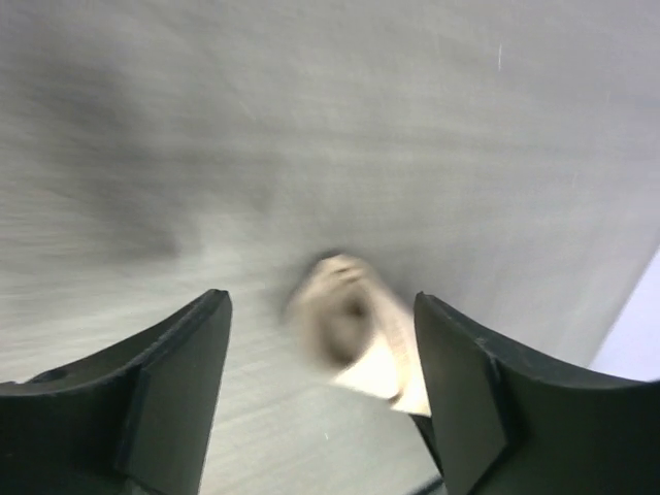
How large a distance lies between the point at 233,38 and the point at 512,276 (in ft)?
0.991

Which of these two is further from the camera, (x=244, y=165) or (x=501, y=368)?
(x=244, y=165)

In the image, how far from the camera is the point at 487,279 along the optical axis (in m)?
0.326

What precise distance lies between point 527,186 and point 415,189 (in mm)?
122

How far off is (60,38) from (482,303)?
0.322 m

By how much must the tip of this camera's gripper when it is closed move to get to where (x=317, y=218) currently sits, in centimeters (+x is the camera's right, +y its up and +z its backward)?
(-0.3, 3.3, -4.5)

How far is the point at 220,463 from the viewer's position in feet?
0.767

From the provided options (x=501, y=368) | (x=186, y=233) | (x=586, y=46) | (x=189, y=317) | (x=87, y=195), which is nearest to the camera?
(x=501, y=368)

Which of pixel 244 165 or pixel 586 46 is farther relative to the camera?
pixel 586 46

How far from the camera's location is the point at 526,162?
11.07 inches

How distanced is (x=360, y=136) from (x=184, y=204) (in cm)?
8.5

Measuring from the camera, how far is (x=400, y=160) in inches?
8.24

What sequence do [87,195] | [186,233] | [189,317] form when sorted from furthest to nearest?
[186,233] > [87,195] > [189,317]

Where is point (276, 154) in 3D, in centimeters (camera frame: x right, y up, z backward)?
(-2.2, 3.9, -16.6)

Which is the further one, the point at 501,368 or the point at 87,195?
the point at 87,195

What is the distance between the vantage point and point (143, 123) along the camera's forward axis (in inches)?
5.21

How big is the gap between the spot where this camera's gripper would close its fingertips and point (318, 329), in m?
0.079

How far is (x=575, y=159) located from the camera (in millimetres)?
323

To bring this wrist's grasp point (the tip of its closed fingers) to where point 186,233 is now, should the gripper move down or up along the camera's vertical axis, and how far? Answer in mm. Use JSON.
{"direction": "up", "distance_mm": 25}

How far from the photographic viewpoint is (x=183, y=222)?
0.510 ft

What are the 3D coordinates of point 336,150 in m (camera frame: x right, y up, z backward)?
(0.003, 0.045, -0.182)

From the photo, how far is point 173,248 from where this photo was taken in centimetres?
15.8

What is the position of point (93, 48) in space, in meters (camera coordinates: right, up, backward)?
(-0.069, 0.058, -0.116)

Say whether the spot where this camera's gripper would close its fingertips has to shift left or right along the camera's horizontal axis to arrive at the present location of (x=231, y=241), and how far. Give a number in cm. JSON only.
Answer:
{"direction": "left", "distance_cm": 3.9}

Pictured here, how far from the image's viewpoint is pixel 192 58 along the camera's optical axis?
0.433 feet

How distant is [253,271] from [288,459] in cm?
16.0

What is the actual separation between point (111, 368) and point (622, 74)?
0.381m
